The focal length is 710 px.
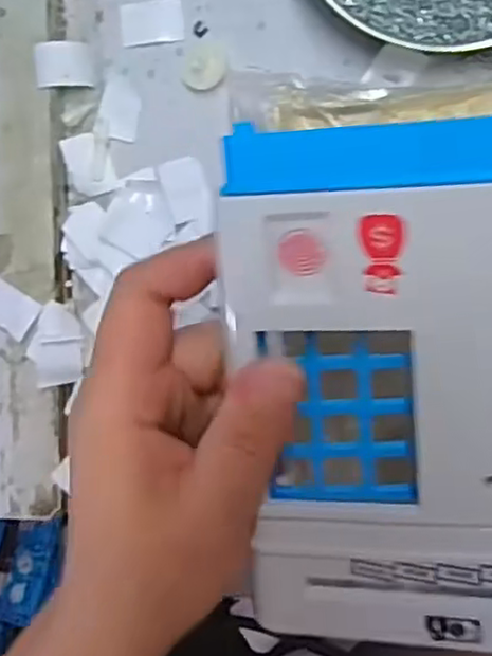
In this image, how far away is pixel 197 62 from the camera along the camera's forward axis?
32.0 centimetres

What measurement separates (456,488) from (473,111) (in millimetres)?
156

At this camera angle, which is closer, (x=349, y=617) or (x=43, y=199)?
(x=349, y=617)

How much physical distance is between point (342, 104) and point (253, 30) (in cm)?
6.6

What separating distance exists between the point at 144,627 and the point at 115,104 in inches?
8.85

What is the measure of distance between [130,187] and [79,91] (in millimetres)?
54

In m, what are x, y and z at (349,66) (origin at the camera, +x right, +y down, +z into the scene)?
(0.047, -0.119, 0.310)

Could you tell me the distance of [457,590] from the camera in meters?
0.223

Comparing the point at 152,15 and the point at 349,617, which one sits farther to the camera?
the point at 152,15

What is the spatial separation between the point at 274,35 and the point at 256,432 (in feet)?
0.648

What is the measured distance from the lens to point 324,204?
19.5 cm

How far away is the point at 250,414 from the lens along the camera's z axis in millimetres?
205

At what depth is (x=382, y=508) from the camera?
22.2 centimetres

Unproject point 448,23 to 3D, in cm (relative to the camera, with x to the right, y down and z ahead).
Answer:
(8.5, -12.8, 28.3)

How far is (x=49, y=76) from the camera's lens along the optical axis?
32.6 cm

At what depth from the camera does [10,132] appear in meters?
0.332

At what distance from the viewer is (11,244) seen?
0.338 m

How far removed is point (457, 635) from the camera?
0.224 m

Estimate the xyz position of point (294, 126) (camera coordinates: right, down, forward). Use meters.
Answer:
(0.020, -0.084, 0.286)
